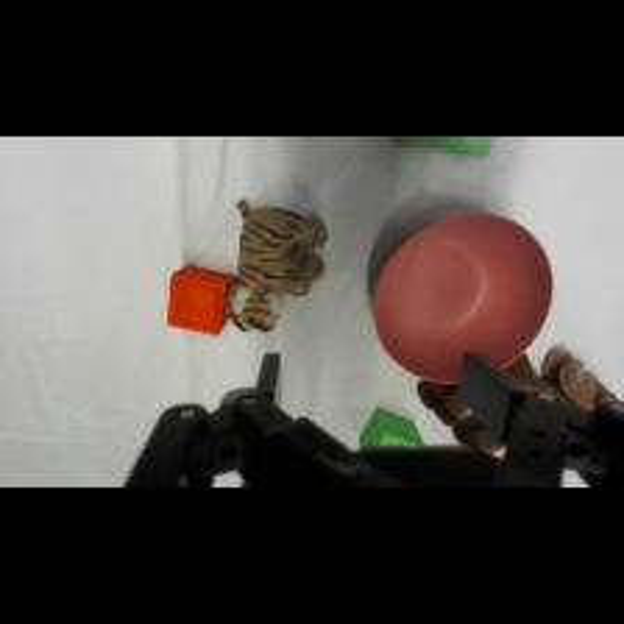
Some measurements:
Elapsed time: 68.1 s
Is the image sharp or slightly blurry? slightly blurry
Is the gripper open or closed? open
I want to know how far the pink bowl at 463,296 is from the camera. Answer in cm. 39.6
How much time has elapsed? 68.1 s
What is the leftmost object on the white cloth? a red-orange block
depth from camera for the point at 335,182
Answer in cm. 35.9
